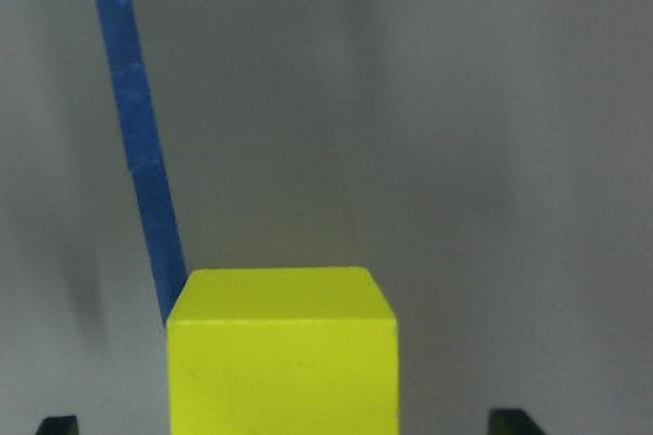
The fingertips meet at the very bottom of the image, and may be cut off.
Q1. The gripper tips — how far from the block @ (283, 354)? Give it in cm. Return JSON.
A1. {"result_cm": 3.3}

